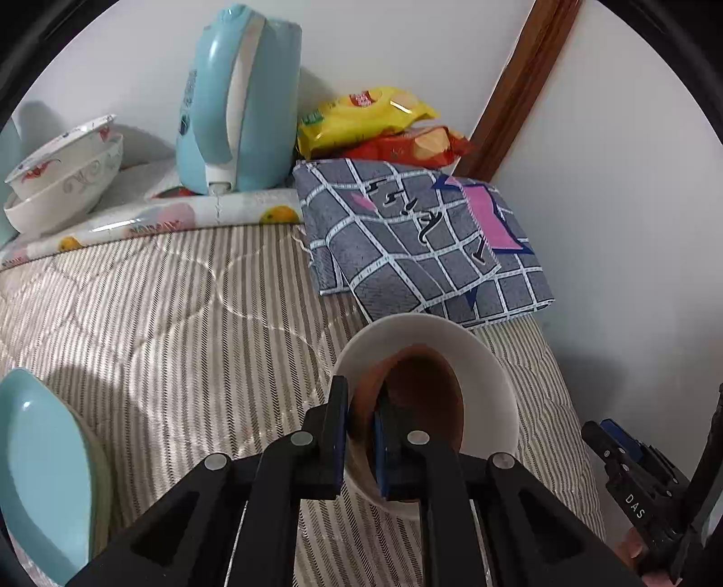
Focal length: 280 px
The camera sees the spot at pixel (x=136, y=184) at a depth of 25.2 centimeters.
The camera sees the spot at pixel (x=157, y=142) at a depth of 27.3 centimeters.
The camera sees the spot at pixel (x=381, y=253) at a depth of 19.2 centimeters.
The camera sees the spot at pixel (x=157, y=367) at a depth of 15.9 centimeters.
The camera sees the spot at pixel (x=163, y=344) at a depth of 16.9 centimeters.
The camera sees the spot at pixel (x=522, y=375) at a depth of 24.5 centimeters.
